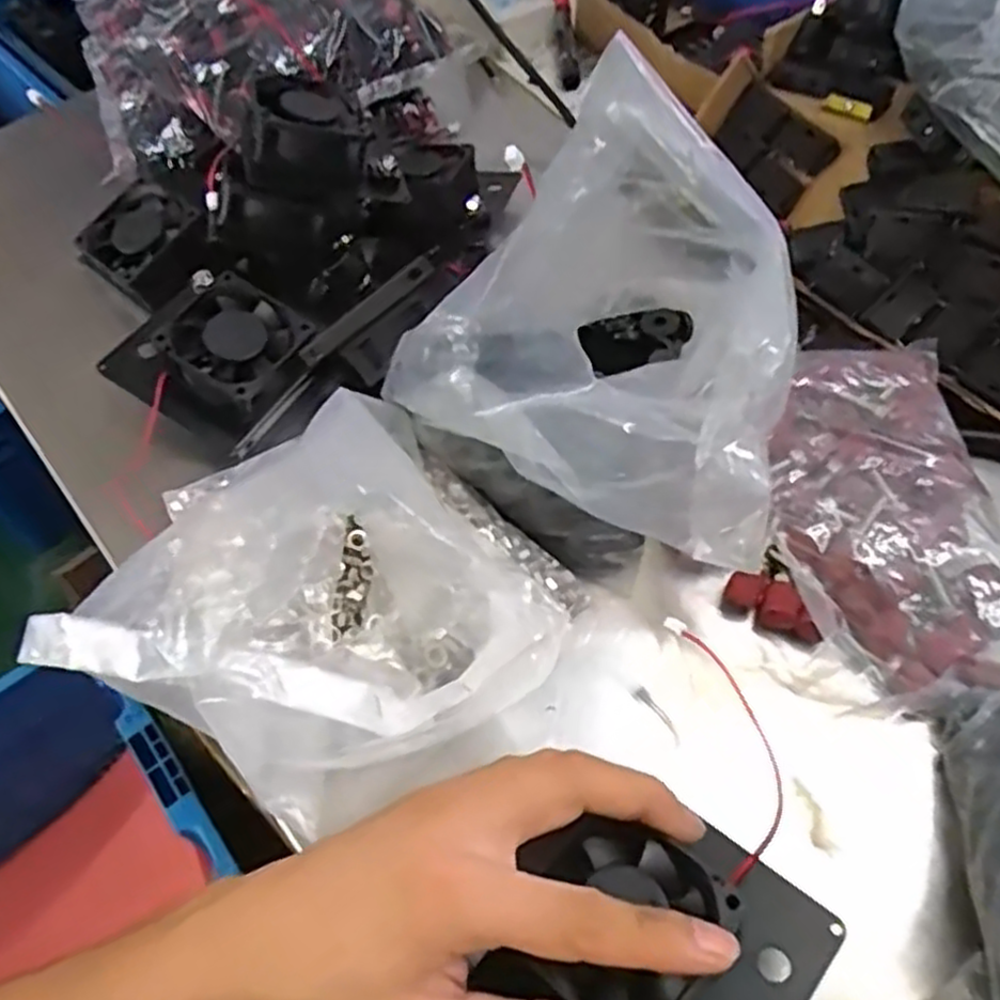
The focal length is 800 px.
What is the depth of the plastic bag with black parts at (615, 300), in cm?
33.3
